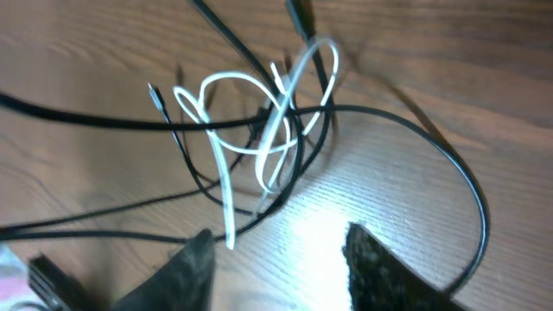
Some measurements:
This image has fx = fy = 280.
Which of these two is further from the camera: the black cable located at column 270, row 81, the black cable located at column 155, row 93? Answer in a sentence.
The black cable located at column 155, row 93 is further away.
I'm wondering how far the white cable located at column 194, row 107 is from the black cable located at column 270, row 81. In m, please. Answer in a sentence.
They're about 0.095 meters apart.
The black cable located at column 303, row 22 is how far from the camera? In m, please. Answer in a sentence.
The camera is 0.230 meters from the black cable located at column 303, row 22.
